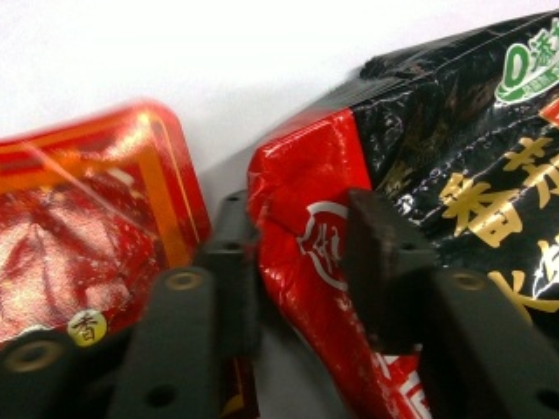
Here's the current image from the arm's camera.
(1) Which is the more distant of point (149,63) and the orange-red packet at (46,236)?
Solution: Point (149,63) is more distant.
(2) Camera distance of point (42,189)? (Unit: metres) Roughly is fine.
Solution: I'd estimate 0.10 m.
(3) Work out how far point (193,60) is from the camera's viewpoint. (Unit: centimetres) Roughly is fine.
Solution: Looks like 13 cm.
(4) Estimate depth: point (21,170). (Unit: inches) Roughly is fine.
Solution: Estimated at 4 in.
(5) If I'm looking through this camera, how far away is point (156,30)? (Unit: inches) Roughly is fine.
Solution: About 5 in from the camera.
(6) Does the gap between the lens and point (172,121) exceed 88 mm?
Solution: Yes
